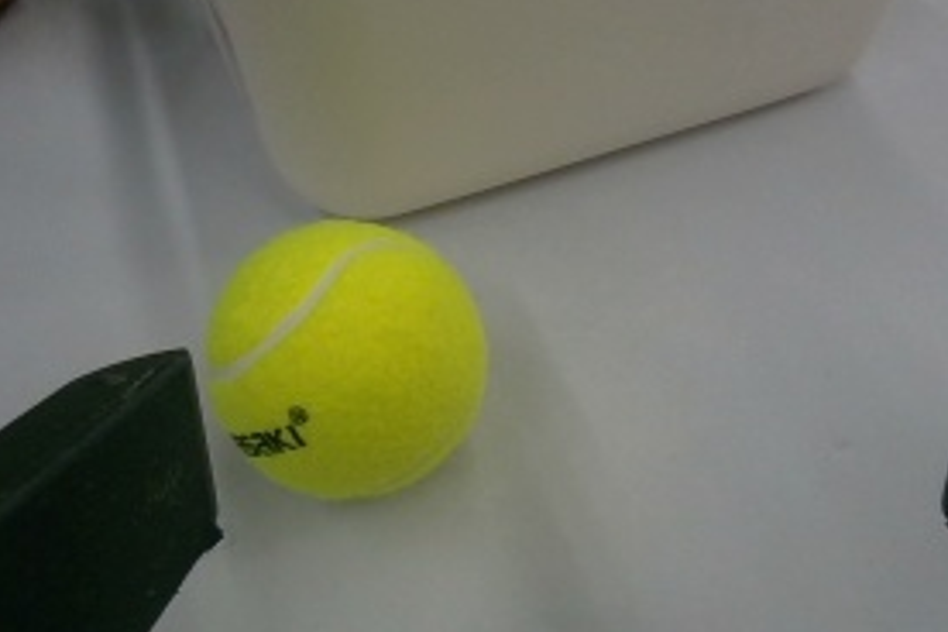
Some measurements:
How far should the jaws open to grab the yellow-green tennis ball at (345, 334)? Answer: Best guess: 61 mm.
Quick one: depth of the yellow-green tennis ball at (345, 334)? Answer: Looks like 154 mm.
